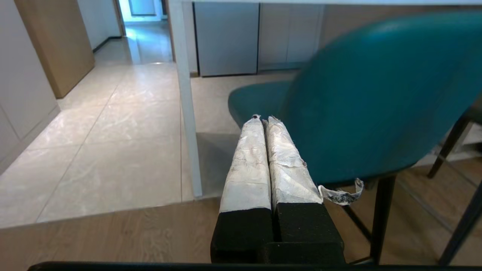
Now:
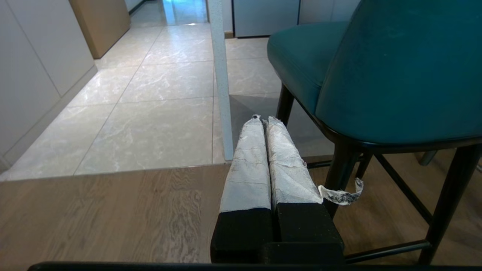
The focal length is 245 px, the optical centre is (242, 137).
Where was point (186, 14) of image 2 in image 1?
[152, 53]
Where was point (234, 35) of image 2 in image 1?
[199, 74]
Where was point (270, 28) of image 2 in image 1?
[232, 67]
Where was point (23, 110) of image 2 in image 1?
out of view
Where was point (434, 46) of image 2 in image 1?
[333, 123]
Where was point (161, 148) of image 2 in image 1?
[130, 188]
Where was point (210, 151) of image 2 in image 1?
[179, 188]
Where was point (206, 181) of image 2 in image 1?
[176, 219]
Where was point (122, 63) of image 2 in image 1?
[86, 102]
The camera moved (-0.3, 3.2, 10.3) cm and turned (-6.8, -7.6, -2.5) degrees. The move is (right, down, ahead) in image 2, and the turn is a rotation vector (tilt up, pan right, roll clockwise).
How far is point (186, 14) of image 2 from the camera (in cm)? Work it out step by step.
In image 1: (152, 53)
Lens distortion: small
With the camera's turn undone = (152, 53) rotated by (6.8, 7.6, 2.5) degrees = (188, 20)
Parallax in y = 20 - 14 = 6 px, too small to triangulate
Depth by eye: about 323.9 cm
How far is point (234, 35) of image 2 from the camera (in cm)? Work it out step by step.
In image 1: (199, 74)
Lens distortion: small
With the camera's turn undone = (199, 74) rotated by (6.8, 7.6, 2.5) degrees = (234, 42)
Parallax in y = 42 - 35 = 7 px, too small to triangulate
Depth by eye: about 247.2 cm
